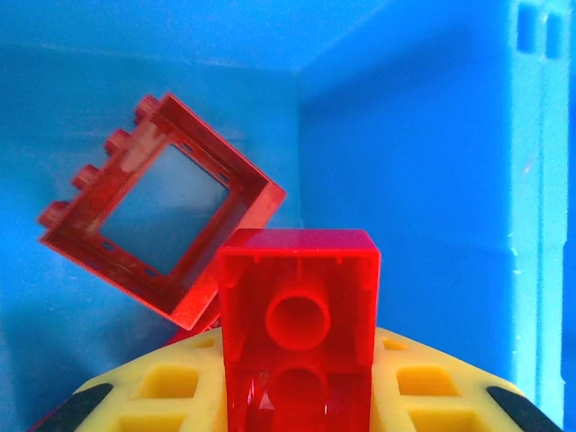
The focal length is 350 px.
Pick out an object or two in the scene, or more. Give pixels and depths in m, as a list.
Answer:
- red brick (297, 333): 0.072 m

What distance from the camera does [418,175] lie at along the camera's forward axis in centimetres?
11.2

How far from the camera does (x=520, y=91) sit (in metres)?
0.084

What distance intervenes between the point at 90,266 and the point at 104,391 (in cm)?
6.7

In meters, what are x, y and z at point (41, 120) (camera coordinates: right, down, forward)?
(-0.093, -0.036, 0.130)

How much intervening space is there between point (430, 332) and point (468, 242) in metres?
0.034

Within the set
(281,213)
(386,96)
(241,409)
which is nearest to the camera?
(241,409)

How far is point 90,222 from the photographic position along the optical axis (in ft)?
0.452

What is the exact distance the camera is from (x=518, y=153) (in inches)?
3.33

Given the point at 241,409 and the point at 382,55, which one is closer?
the point at 241,409

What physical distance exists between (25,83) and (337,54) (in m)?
0.118

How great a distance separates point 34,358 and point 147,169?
8.5 centimetres

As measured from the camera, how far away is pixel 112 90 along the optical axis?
0.140 metres

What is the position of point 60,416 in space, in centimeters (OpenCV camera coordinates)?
(-3.6, 3.1, 5.4)

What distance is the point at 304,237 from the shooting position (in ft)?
0.253

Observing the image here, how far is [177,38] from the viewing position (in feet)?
0.456

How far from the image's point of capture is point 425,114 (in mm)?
107

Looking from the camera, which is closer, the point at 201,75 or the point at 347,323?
the point at 347,323
